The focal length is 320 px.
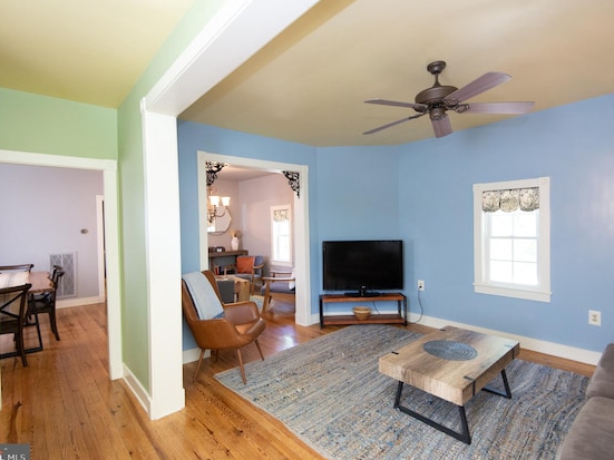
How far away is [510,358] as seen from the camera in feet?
7.89

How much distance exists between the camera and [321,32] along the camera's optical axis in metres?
1.91

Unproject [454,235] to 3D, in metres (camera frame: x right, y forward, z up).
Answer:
(1.93, 4.13, -0.08)

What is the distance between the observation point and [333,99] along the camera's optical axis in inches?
115

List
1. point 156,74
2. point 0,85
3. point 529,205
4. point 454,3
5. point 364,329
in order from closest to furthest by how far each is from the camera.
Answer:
point 454,3 < point 156,74 < point 0,85 < point 529,205 < point 364,329

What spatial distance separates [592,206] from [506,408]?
84.9 inches

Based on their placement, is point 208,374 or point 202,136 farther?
point 202,136

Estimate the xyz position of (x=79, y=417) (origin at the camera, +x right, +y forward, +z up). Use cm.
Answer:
(-167, 233, -138)

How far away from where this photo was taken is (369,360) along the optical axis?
3254 mm

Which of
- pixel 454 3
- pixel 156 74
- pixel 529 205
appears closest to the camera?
pixel 454 3

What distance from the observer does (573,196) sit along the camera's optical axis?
10.4 ft

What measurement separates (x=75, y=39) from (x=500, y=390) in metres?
3.95

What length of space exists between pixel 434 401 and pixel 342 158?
10.8 ft

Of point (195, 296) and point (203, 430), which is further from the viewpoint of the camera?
point (195, 296)

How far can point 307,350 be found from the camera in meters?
3.56

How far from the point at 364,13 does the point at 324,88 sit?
95 cm

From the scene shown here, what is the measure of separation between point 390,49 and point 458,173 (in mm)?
2455

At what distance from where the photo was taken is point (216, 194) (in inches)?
295

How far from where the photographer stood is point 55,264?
556cm

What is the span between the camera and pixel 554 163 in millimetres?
3295

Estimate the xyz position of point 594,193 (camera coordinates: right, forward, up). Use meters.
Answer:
(2.80, 3.05, 0.36)

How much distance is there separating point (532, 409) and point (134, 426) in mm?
2891

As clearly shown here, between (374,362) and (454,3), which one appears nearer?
(454,3)
